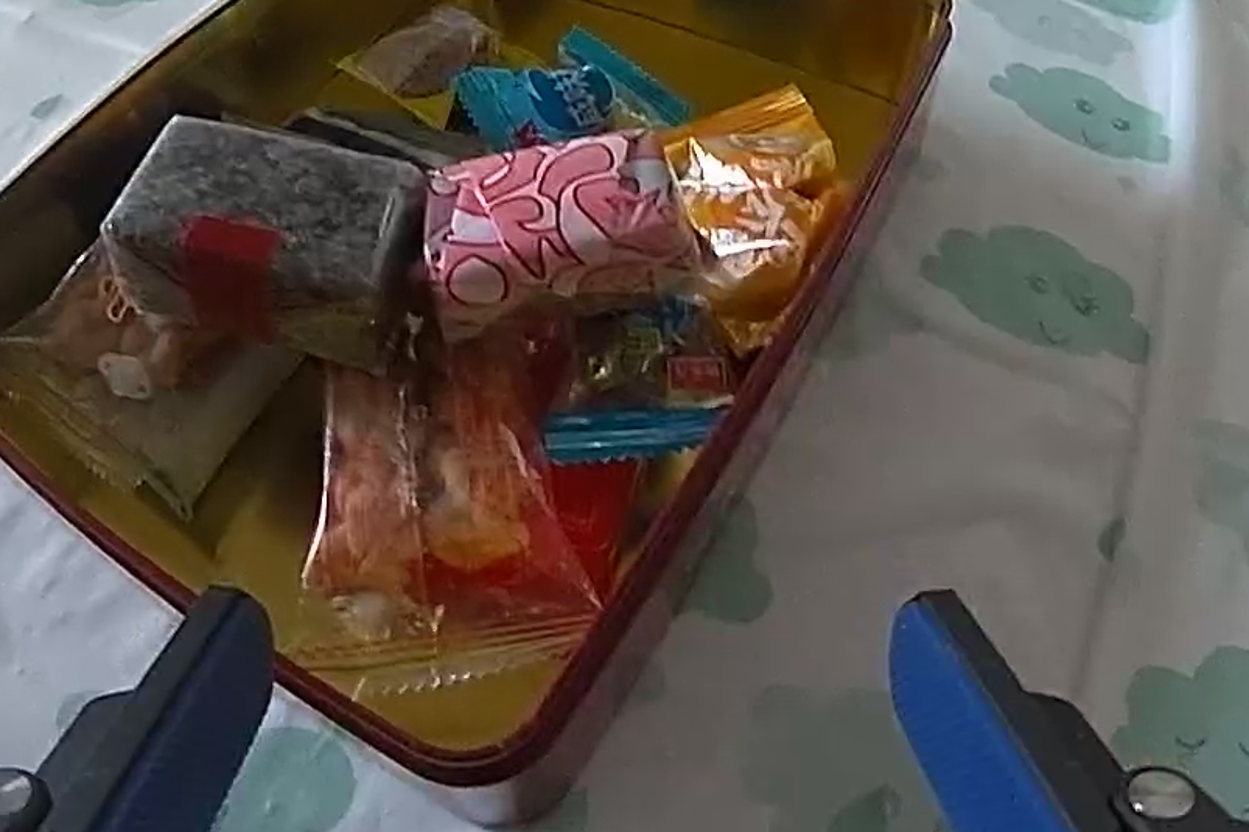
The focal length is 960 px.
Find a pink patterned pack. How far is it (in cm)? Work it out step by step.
Pixel: (573, 224)
Endpoints: (424, 256), (679, 206)
Size in pixels = √((679 - 424)² + (256 - 206)²) = 260 px
True size ≈ 4.8 cm
Depth = focal length · true size / size in pixels = 960 · 4.8 / 260 = 17.7 cm
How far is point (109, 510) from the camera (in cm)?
20.4
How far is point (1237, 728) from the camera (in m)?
0.160
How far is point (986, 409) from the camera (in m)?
0.214
